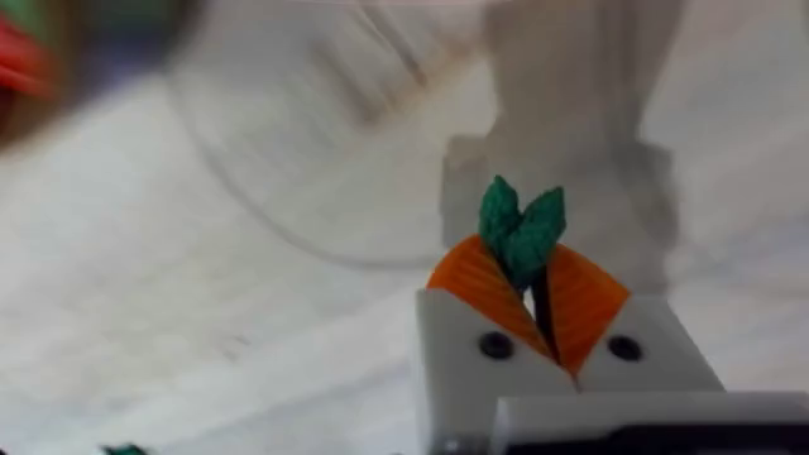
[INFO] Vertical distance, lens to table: 225 millimeters
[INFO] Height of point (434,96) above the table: 0 millimeters
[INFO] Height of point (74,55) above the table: 88 millimeters
